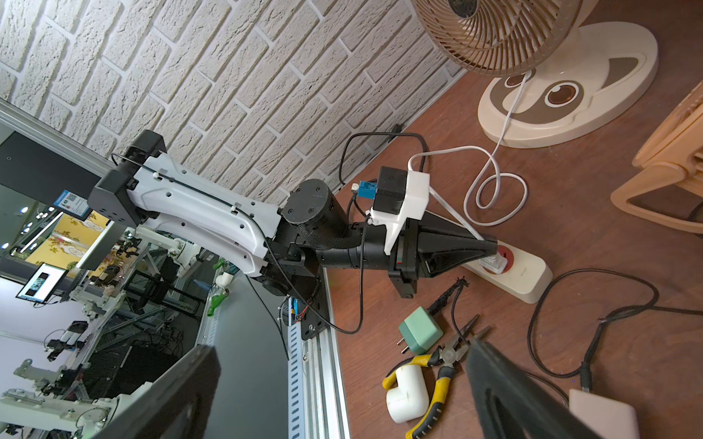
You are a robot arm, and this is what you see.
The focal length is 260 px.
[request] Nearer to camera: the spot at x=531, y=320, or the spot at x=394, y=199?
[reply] The spot at x=394, y=199
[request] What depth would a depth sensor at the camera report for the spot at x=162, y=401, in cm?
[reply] ~6.8 centimetres
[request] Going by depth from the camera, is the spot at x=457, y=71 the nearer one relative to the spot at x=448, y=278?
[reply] No
